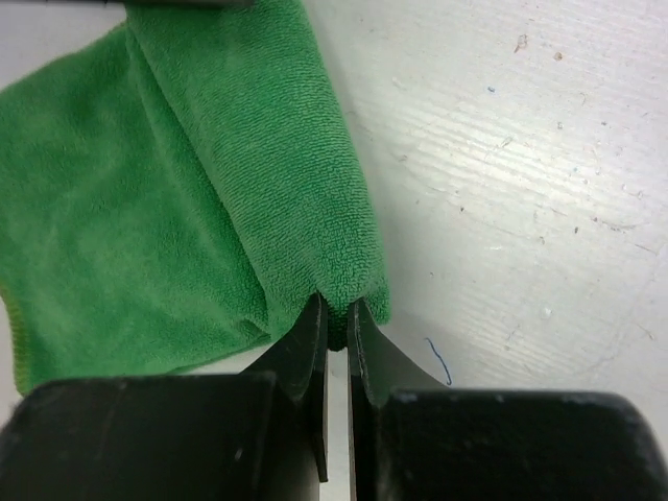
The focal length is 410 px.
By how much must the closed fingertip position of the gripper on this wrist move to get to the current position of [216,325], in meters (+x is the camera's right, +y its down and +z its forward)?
(-0.052, 0.011, 0.026)

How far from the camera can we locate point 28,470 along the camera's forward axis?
3.0 cm

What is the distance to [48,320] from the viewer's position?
0.197 meters

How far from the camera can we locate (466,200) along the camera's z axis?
0.171m

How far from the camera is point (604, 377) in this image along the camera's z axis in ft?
0.565

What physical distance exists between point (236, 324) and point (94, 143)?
104 mm

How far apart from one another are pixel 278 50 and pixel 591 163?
0.127 metres

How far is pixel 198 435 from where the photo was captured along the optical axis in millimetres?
31

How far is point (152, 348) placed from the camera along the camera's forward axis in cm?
18.6

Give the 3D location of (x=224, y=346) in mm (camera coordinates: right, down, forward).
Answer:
(-51, 39, 180)

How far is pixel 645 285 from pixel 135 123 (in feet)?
0.737

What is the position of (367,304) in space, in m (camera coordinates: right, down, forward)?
(0.008, 0.016, 0.136)

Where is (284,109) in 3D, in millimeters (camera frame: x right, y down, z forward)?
(-20, -50, 138)

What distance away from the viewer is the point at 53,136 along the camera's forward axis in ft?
0.599

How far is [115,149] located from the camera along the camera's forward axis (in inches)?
7.10

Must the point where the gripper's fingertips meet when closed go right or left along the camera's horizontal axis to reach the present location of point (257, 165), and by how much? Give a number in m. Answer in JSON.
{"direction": "left", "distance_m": 0.028}

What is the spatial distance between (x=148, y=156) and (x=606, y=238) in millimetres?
195

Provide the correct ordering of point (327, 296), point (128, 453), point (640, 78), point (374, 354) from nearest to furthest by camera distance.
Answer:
point (128, 453) < point (374, 354) < point (327, 296) < point (640, 78)

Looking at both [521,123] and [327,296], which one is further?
[521,123]

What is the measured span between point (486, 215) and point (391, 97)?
0.063 metres

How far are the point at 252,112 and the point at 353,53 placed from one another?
5.9 centimetres

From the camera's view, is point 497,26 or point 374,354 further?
point 497,26

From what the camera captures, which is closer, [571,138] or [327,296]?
[327,296]

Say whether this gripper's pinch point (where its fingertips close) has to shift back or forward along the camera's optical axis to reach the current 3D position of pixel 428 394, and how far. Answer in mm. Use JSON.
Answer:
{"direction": "back", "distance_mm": 116}

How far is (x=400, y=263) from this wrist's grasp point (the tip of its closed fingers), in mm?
43

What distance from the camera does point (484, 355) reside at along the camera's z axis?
17.9cm

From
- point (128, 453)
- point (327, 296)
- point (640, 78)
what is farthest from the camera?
point (640, 78)
